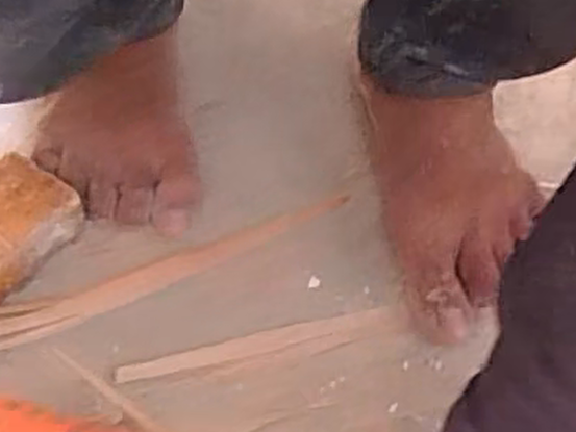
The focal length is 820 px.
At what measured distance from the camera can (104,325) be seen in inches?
17.16

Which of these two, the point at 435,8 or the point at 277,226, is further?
the point at 277,226

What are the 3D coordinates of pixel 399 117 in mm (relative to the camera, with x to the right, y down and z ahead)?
(63, -56, 476)

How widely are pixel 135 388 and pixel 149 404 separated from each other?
11 millimetres

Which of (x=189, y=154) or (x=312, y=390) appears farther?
(x=189, y=154)

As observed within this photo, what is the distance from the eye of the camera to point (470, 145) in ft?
1.519

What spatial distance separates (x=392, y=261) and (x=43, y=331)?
19.4 centimetres

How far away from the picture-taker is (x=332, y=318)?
0.448m

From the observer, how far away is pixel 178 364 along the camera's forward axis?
0.422 metres

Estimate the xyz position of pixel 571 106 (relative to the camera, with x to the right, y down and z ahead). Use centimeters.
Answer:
(17.9, -6.9, 54.3)

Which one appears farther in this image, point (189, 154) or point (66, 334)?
point (189, 154)

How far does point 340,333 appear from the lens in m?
0.444

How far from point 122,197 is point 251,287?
8.9cm

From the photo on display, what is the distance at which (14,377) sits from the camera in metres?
0.413

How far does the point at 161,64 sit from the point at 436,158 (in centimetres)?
16.5

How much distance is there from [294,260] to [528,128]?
0.181 meters

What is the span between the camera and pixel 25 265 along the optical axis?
42.7cm

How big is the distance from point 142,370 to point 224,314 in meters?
0.054

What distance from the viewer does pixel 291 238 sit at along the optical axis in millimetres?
471

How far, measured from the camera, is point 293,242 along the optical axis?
47.0 cm

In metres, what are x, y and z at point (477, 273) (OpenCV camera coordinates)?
(0.099, 0.030, 0.444)
